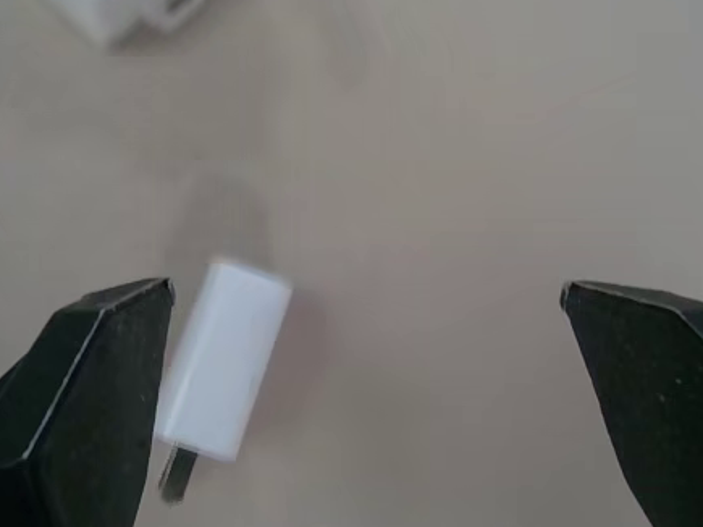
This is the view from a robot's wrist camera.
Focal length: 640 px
[request] Does the white charger at column 220, row 361 or point column 655, row 364 sit farther from the camera? Tell me briefly.
[reply] The white charger at column 220, row 361 is further.
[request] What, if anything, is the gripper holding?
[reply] The gripper isn't holding anything.
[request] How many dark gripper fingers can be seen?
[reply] Two fingers
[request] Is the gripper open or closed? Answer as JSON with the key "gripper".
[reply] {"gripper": "open"}
